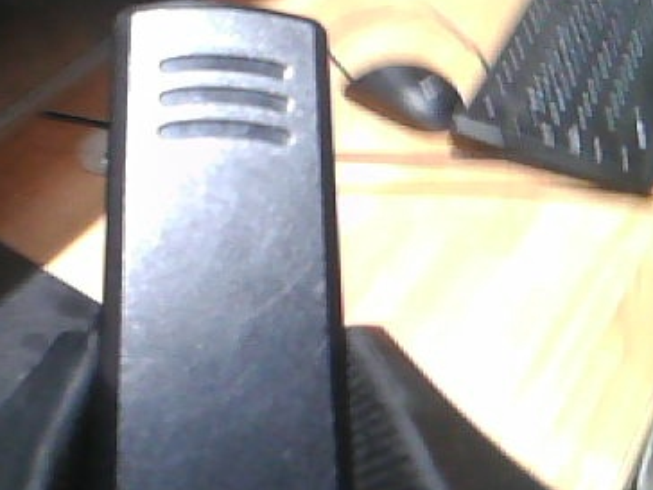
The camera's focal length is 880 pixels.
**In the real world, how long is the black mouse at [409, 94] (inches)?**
approx. 3.2 in

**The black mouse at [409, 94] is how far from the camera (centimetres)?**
approx. 70.7 cm

